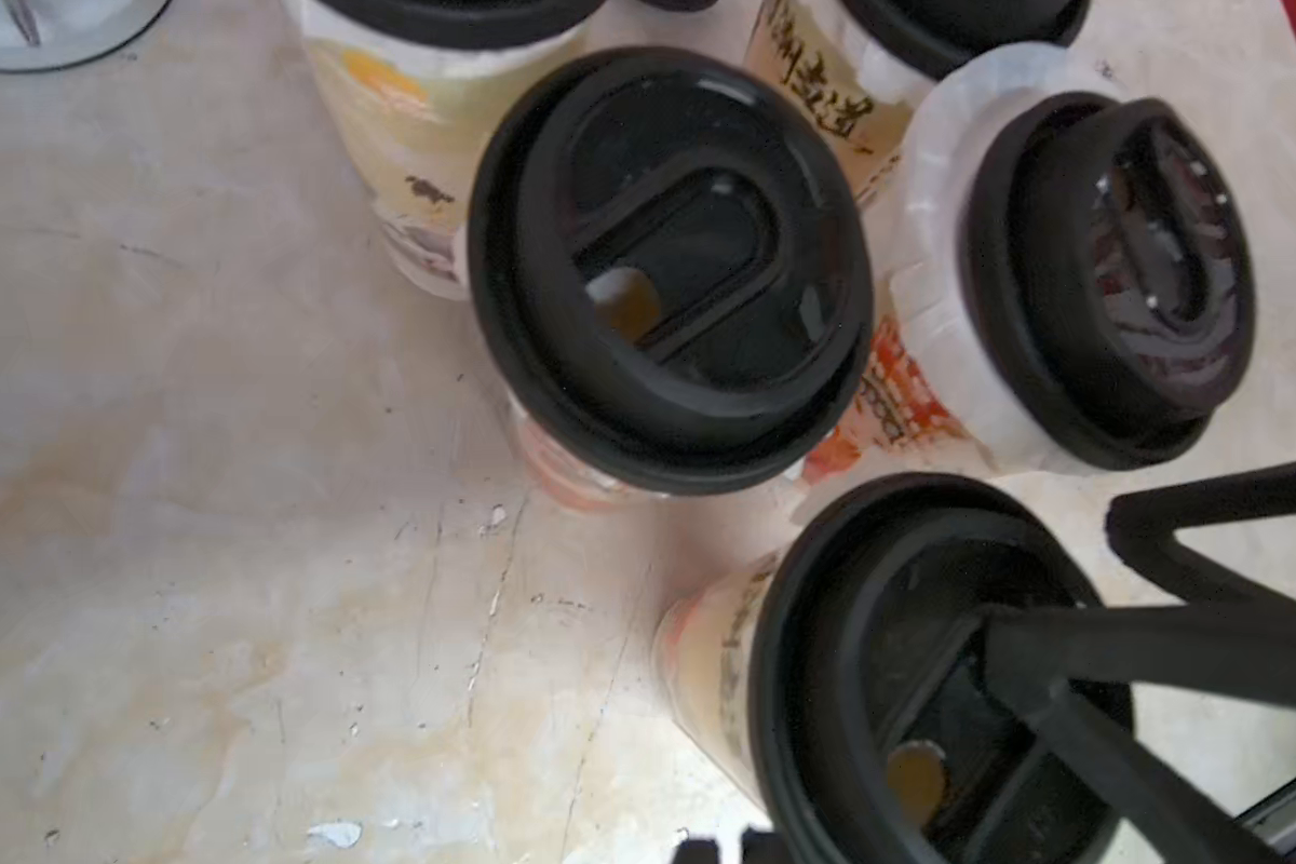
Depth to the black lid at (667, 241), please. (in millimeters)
141
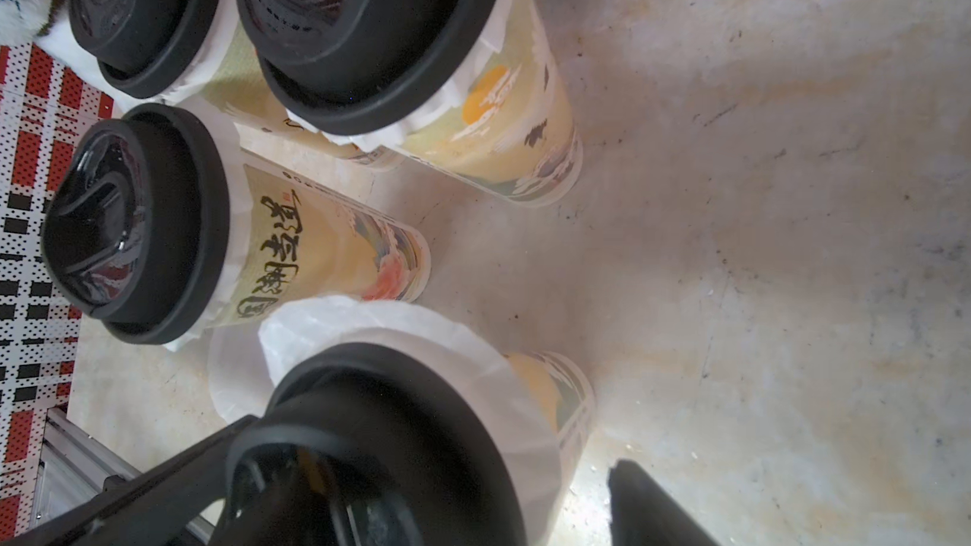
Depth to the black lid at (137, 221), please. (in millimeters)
135
